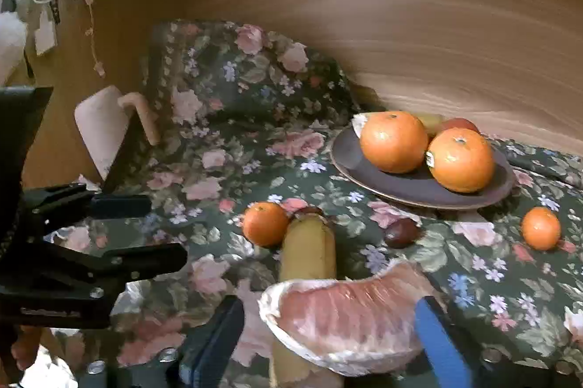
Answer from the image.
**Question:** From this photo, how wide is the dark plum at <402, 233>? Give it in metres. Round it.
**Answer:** 0.03 m

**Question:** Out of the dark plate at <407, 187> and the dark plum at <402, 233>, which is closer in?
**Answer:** the dark plum

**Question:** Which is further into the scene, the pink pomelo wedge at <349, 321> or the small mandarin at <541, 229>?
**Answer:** the small mandarin

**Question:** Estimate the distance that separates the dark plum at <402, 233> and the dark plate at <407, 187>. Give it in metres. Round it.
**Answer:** 0.07 m

